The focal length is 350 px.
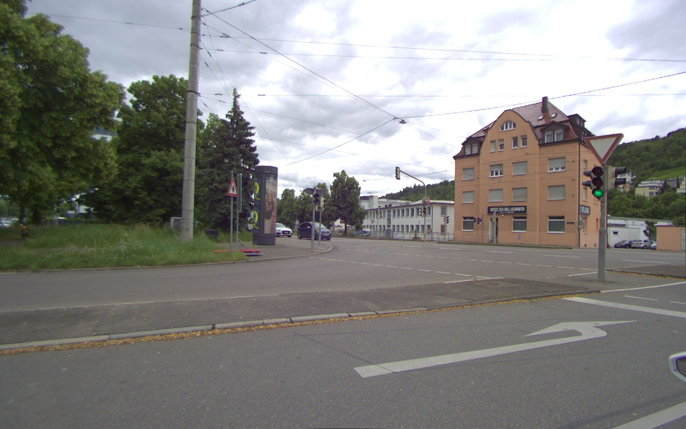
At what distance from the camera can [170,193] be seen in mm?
35867

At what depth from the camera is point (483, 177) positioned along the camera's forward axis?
1870 inches

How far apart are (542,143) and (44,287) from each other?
47.3m

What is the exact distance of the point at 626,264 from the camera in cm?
1168

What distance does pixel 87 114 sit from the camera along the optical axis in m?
14.7

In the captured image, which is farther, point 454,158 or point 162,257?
point 454,158

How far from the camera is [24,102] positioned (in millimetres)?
13628

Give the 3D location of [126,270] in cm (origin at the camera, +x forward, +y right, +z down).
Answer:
(1078, -671, 158)

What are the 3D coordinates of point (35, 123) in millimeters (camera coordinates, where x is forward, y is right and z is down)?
(14320, -12605, -3645)

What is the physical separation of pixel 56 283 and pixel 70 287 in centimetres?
82

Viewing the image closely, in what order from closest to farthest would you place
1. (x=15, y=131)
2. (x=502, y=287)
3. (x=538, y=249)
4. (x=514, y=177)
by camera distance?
(x=502, y=287) < (x=15, y=131) < (x=538, y=249) < (x=514, y=177)

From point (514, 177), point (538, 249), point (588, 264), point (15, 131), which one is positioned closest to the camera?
point (588, 264)

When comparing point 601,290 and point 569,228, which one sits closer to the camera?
point 601,290

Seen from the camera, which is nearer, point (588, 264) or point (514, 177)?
point (588, 264)

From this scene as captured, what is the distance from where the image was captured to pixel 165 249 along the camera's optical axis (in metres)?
14.6

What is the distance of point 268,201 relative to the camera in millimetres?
22158

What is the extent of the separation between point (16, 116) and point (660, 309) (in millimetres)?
20509

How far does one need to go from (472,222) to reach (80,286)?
1856 inches

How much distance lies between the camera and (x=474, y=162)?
48.8 m

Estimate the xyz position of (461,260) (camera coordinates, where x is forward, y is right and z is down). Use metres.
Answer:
(13.64, 4.51, 1.61)

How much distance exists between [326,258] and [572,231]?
3662 cm

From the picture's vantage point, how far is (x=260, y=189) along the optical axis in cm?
2197

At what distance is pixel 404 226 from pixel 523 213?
105ft
